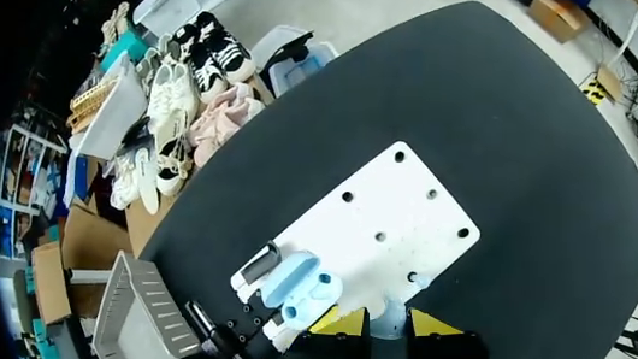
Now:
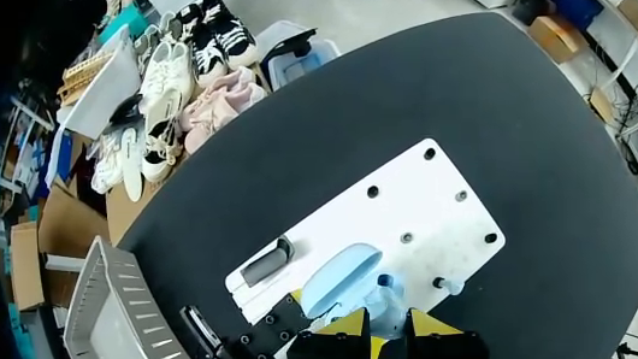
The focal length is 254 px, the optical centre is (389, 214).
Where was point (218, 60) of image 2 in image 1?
[217, 77]
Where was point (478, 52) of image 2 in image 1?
[454, 47]
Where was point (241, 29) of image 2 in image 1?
[235, 45]
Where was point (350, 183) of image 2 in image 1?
[330, 189]
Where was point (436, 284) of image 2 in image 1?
[409, 279]
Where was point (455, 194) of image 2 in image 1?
[425, 193]
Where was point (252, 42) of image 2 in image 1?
[247, 56]
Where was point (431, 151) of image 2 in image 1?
[400, 154]
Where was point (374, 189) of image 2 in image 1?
[349, 195]
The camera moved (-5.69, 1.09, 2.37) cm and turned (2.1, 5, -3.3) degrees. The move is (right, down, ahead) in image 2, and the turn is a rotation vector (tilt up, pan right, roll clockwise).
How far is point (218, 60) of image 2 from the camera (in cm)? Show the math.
Same point in image 1: (217, 77)
Lens distortion: too large to triangulate
Estimated depth ≈ 50.3 cm
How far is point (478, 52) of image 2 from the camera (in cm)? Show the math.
Same point in image 1: (454, 47)
Lens distortion: too large to triangulate
Estimated depth ≈ 34.7 cm
